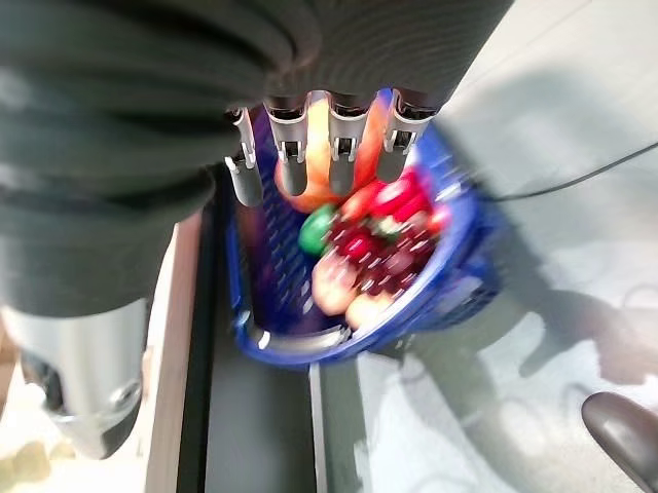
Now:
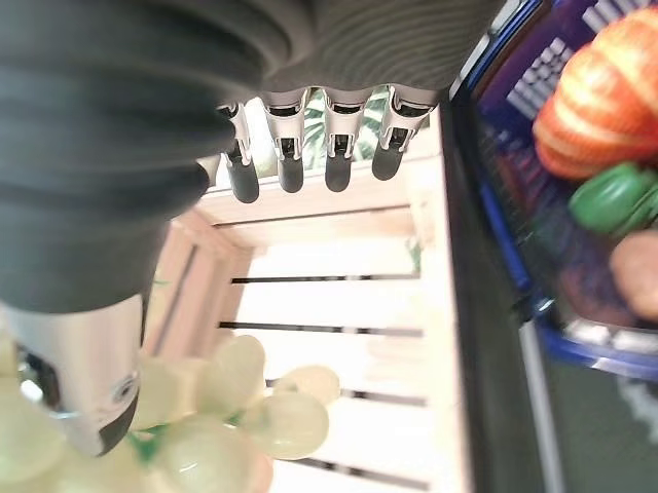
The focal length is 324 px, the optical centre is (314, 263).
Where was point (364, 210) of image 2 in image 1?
hidden
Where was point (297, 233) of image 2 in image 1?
hidden
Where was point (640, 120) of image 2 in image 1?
[326, 177]
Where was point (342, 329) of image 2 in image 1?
hidden
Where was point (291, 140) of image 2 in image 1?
on the gripper
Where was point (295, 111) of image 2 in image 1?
on the gripper
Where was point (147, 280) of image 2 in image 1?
on the gripper
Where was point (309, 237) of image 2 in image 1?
hidden
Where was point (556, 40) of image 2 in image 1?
hidden
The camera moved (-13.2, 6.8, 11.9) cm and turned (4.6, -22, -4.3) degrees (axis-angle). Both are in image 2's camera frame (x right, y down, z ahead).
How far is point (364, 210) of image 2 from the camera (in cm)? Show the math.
Same point in image 1: hidden, so can't triangulate
Estimated depth ≈ 42.0 cm
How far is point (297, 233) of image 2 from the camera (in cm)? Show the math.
Same point in image 1: hidden, so can't triangulate
Estimated depth ≈ 48.9 cm
